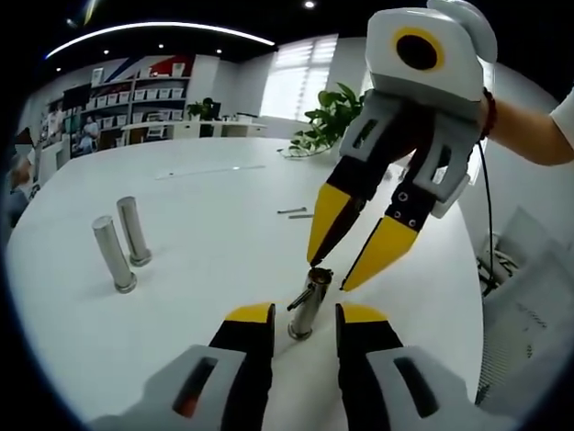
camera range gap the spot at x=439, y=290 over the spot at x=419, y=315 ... 1.3 inches
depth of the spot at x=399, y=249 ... 3.2 inches
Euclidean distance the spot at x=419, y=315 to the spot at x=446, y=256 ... 7.5 inches
